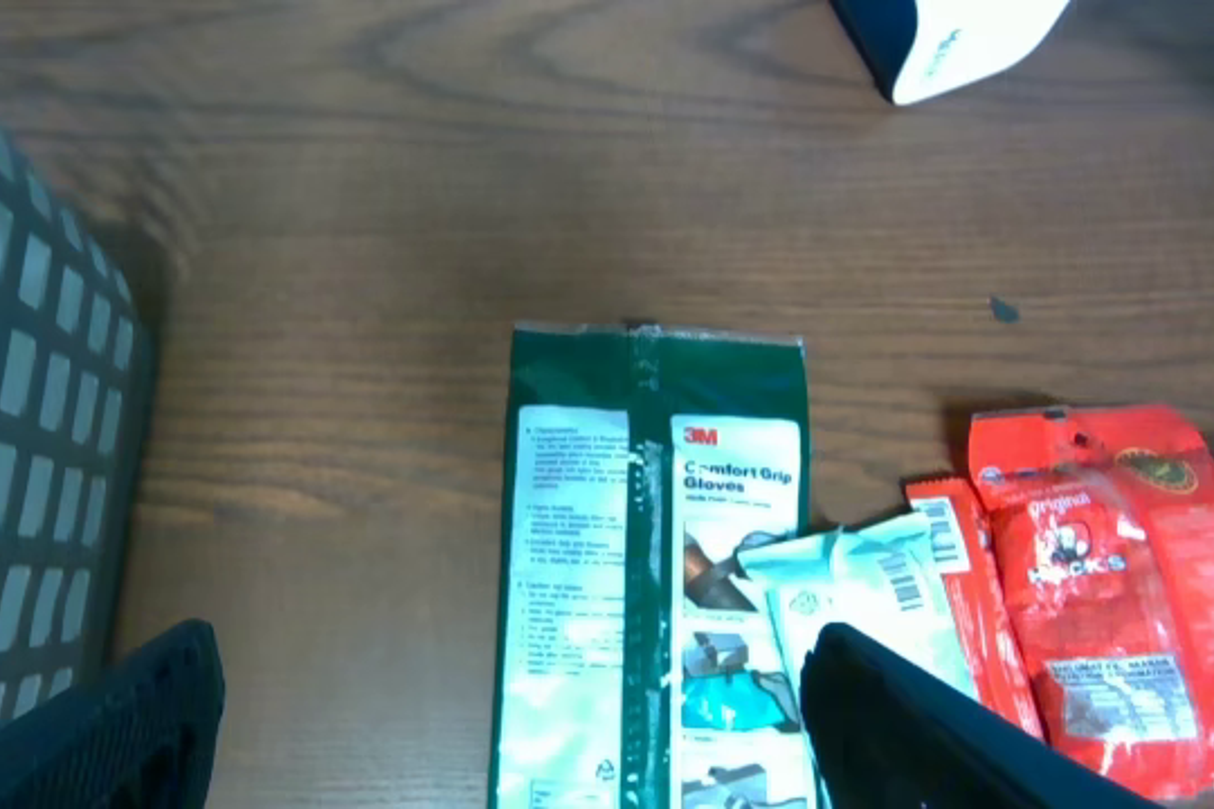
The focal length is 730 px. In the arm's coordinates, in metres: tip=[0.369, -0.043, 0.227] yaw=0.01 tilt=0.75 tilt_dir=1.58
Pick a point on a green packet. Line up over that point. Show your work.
Green packet: at (659, 437)
Where the gripper would land: (504, 634)
Offset right in the picture ≈ 0.070 m
Offset up in the picture ≈ 0.087 m
Picture right, in the arm's axes = (cos(yaw), sin(yaw)) = (cos(0.01), sin(0.01)) = (1.000, 0.010)
Picture up, in the arm's axes = (-sin(yaw), cos(yaw)) = (-0.010, 1.000)
Move = offset right * picture right + offset up * picture up = 0.070 * (1.000, 0.010) + 0.087 * (-0.010, 1.000) = (0.069, 0.088) m
New position = tip + move = (0.369, -0.043) + (0.069, 0.088) = (0.438, 0.045) m
Length of the move = sqrt(0.069^2 + 0.088^2) = 0.112 m
Already lined up (within 0.02 m)? 0.112 >= 0.02, so no
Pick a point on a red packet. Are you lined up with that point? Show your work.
Red packet: at (943, 497)
Where the gripper would land: (504, 634)
Offset right in the picture ≈ 0.194 m
Offset up in the picture ≈ 0.060 m
Picture right, in the arm's axes = (cos(yaw), sin(yaw)) = (cos(0.01), sin(0.01)) = (1.000, 0.010)
Picture up, in the arm's axes = (-sin(yaw), cos(yaw)) = (-0.010, 1.000)
Move = offset right * picture right + offset up * picture up = 0.194 * (1.000, 0.010) + 0.060 * (-0.010, 1.000) = (0.193, 0.062) m
New position = tip + move = (0.369, -0.043) + (0.193, 0.062) = (0.562, 0.019) m
Length of the move = sqrt(0.193^2 + 0.062^2) = 0.203 m
Lined up (within 0.02 m)? 0.203 >= 0.02, so no
